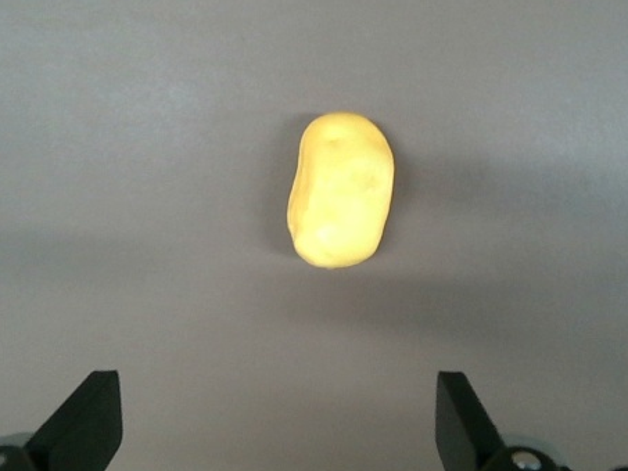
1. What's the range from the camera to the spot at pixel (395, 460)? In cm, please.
It's roughly 37.0 centimetres from the lens.
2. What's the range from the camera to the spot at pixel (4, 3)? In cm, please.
It's roughly 31.7 centimetres from the lens.
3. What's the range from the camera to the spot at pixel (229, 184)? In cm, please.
It's roughly 33.7 centimetres from the lens.
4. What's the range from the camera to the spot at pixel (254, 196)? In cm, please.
It's roughly 33.8 centimetres from the lens.
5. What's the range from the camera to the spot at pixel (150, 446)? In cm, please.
It's roughly 36.9 centimetres from the lens.
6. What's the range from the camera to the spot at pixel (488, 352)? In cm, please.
It's roughly 35.5 centimetres from the lens.
